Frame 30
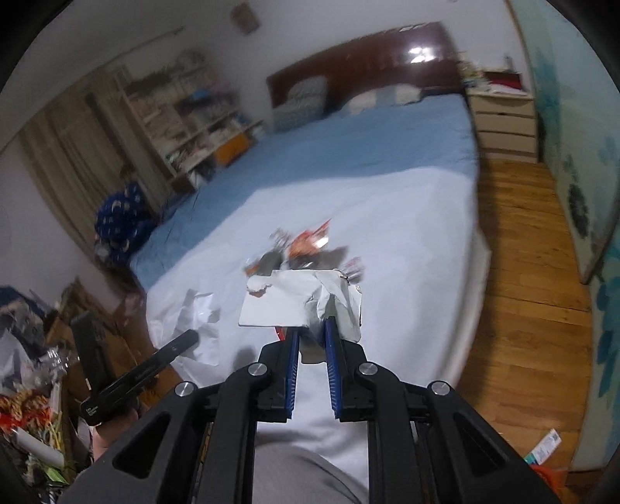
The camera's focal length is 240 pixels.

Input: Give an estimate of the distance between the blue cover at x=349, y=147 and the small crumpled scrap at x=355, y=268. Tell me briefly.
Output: Estimated: 78.1 cm.
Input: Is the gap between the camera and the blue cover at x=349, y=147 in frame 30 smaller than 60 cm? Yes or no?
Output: no
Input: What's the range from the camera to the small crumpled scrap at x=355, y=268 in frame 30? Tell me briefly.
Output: It's 43.8 cm away.
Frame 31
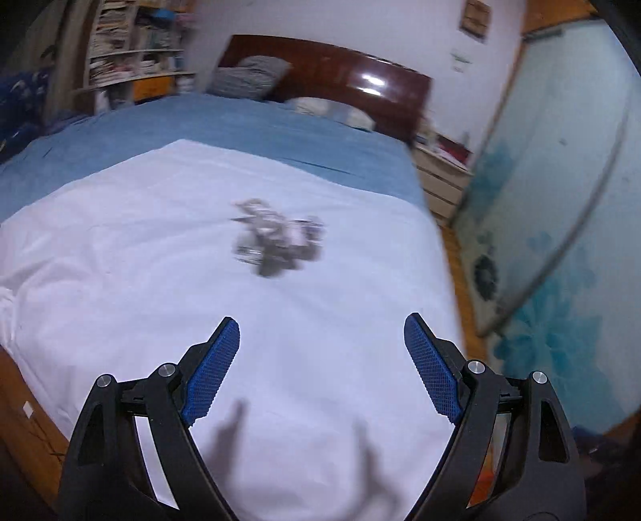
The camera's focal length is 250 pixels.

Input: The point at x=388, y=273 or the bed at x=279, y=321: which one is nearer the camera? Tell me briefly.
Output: The bed at x=279, y=321 is closest.
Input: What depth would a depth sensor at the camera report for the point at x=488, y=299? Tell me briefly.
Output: 103.7 cm.
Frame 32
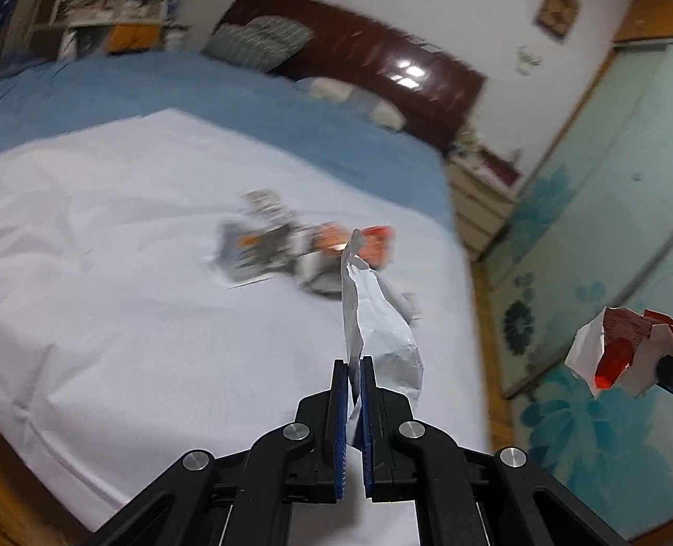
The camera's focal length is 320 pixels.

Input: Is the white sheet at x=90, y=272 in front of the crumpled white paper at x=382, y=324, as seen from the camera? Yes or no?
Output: no
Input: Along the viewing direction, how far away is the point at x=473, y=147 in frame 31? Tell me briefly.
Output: It's about 151.1 cm away.
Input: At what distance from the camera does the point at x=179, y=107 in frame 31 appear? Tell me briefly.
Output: I'd say 95.2 cm.
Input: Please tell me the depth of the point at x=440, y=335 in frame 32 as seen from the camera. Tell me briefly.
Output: About 37.9 cm.
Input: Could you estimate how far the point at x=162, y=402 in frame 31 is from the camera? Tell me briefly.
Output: 5.2 cm or so.
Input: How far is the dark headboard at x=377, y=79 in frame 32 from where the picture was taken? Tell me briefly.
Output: 158.6 cm or so.
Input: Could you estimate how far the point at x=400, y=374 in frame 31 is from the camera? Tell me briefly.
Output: The camera is 22.5 cm from the point at x=400, y=374 in frame 31.
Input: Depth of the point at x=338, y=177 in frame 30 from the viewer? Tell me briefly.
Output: 79.4 cm from the camera.
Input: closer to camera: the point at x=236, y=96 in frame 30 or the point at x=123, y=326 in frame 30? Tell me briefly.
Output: Pretty sure it's the point at x=123, y=326 in frame 30.
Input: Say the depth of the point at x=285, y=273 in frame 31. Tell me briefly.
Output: Maybe 28.7 cm.
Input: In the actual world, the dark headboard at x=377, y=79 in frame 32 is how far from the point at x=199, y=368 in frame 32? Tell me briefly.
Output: My estimate is 184.5 cm.
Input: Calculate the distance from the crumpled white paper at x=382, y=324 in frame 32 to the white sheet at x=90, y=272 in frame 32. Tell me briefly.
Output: Roughly 25.5 cm.
